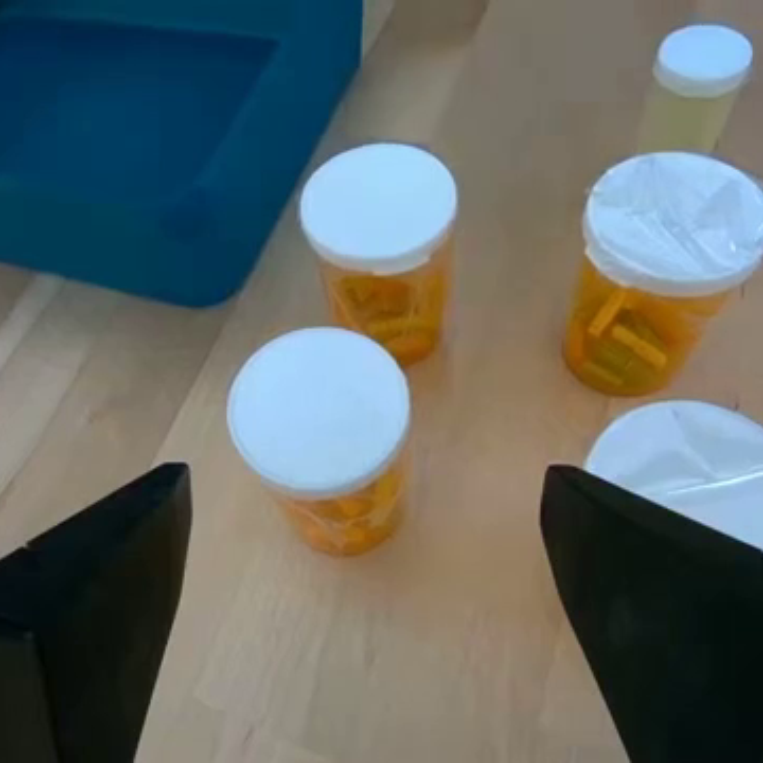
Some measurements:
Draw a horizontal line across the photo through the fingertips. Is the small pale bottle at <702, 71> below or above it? above
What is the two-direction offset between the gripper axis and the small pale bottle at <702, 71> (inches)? 4.6in to the right, then 3.0in up
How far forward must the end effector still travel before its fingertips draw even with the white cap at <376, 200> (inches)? 4.3in
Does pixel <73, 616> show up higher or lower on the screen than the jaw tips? lower
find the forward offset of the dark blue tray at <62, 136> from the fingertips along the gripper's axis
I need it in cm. 27.0cm
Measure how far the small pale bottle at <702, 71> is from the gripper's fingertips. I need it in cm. 19.7cm
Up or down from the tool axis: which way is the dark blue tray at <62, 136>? up
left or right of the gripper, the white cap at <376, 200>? right
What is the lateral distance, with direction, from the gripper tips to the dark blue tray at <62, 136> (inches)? 5.2in to the left
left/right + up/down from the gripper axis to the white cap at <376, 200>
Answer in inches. 0.5in to the right, then 1.5in up
